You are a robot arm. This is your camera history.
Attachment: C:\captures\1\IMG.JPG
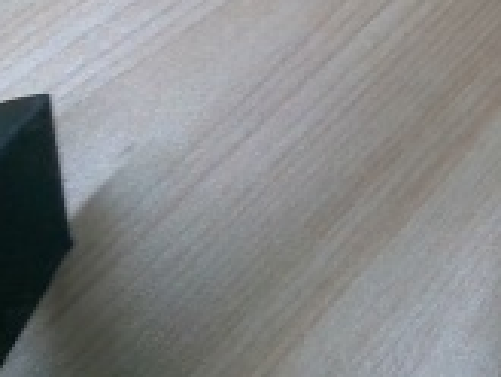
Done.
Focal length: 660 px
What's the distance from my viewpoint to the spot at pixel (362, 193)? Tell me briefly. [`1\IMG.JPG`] I'd say 0.101 m.
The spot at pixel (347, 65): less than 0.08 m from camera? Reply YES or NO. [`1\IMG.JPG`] NO.
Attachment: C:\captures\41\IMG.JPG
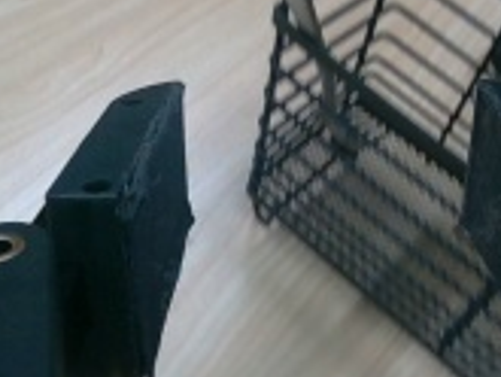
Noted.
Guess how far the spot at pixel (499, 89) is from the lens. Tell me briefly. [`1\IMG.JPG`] Its depth is about 0.106 m.
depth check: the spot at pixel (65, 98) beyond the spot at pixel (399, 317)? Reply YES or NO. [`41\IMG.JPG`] YES.
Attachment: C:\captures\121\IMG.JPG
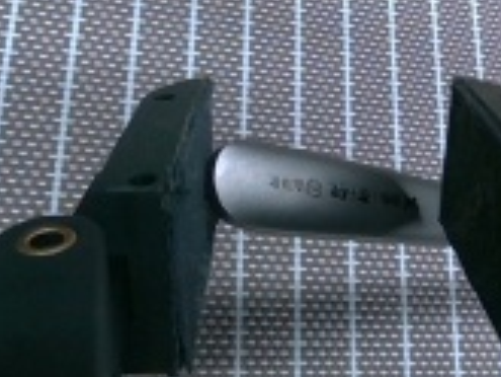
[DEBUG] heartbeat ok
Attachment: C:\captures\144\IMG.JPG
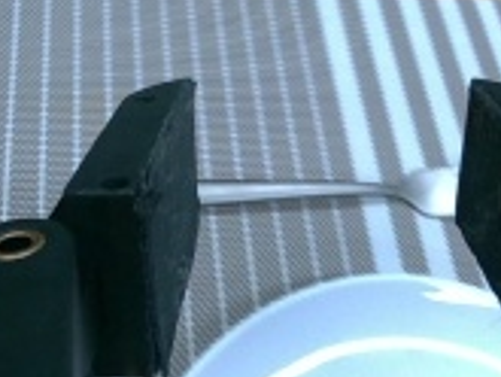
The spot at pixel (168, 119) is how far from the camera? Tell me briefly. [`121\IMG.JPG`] Around 0.096 m.
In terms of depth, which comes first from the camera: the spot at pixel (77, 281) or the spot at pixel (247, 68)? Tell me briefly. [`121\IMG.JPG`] The spot at pixel (77, 281) is nearer the lens.
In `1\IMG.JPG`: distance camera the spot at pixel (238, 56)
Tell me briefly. Around 0.111 m.
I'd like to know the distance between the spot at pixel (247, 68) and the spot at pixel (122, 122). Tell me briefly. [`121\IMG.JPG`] They're about 0.032 m apart.
